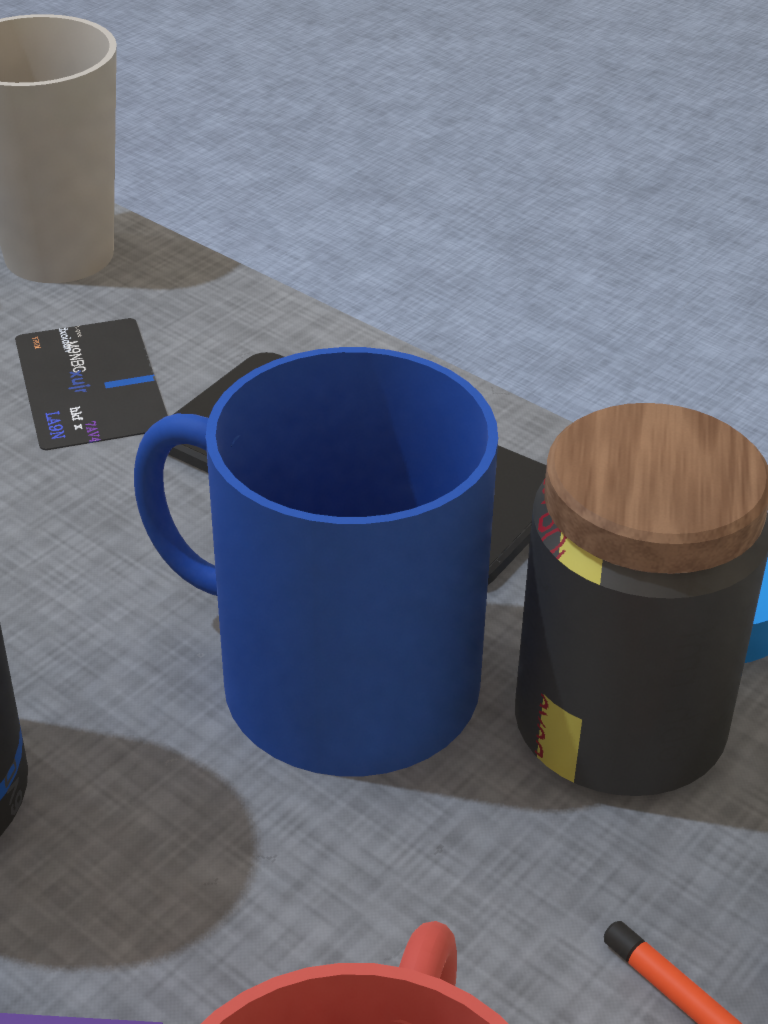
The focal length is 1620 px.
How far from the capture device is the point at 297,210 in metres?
2.19

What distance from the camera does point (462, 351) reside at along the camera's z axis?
76.23 inches

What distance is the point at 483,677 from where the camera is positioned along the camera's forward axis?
1.848 ft

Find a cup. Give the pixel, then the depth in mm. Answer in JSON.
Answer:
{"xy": [56, 146], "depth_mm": 703}

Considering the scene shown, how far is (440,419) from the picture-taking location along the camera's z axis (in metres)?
0.53

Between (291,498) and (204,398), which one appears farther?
(204,398)

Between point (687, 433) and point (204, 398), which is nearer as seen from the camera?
point (687, 433)

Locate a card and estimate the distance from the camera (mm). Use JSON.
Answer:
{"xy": [89, 383], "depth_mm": 692}

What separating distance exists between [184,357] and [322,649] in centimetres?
25.3

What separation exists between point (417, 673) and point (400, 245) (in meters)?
1.67

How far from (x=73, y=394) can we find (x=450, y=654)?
25.1 centimetres

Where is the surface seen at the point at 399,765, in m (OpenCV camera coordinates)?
(0.005, 0.083, 0.529)

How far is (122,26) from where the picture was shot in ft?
8.65

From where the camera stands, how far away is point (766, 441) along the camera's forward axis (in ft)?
5.93

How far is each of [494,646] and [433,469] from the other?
73mm

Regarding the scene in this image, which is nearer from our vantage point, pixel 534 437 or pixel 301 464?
pixel 301 464

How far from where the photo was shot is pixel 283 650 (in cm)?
49.8

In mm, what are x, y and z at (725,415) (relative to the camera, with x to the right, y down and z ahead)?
(388, -110, 1844)

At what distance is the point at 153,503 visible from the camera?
0.55m
